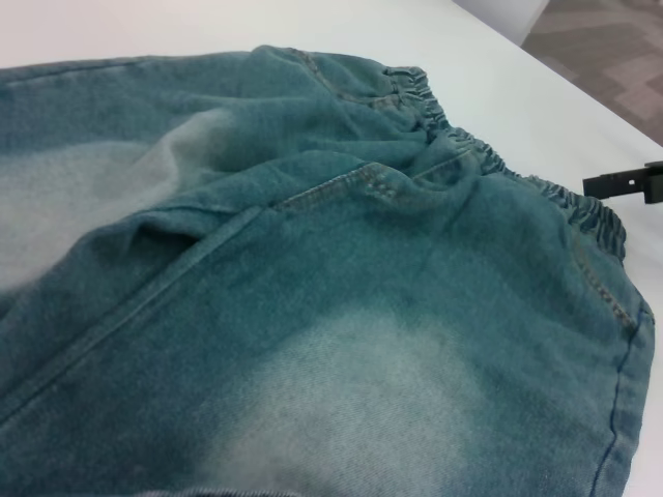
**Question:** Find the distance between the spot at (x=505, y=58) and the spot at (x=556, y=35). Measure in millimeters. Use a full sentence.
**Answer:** As the crow flies, the spot at (x=505, y=58) to the spot at (x=556, y=35) is 2700 mm.

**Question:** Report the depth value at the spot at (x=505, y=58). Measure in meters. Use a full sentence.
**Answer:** The distance between the lens and the spot at (x=505, y=58) is 0.720 m.

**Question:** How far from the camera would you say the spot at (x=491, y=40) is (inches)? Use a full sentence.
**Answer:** The depth of the spot at (x=491, y=40) is 29.6 in.

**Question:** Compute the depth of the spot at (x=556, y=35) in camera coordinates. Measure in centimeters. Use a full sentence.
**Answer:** From where the picture was taken, the spot at (x=556, y=35) is about 311.3 cm away.

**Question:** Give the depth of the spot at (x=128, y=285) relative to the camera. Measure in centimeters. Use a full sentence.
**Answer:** The spot at (x=128, y=285) has a depth from the camera of 24.2 cm.

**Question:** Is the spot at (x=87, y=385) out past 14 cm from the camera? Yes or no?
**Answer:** yes

